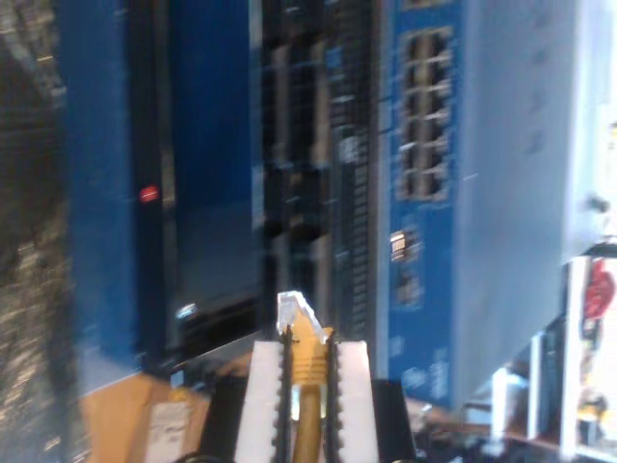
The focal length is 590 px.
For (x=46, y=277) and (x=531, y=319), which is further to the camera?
(x=531, y=319)

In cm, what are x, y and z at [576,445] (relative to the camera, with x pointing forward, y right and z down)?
(314.4, 138.9, 114.7)

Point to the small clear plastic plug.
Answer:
[293, 311]

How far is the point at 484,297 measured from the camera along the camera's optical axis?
1.396 ft

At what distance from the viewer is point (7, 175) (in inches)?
14.95

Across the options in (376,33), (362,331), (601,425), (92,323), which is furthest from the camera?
(601,425)

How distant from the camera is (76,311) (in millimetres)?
448

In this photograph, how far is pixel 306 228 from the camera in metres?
0.358

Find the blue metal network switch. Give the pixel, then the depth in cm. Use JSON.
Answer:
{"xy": [423, 193], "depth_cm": 37.7}

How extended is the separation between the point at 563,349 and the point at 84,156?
3.078 meters

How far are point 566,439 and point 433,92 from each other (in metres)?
3.273

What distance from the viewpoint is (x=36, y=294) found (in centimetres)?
40.4

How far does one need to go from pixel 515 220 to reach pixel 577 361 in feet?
9.569

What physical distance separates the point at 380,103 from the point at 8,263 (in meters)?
0.259

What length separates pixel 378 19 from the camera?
332mm

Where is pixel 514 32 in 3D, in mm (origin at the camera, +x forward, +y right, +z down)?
(414, 139, -138)

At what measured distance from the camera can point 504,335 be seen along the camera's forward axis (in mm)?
469

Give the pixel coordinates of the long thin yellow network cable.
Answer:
(308,391)

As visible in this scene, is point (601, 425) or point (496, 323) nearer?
point (496, 323)

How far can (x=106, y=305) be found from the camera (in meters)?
0.459
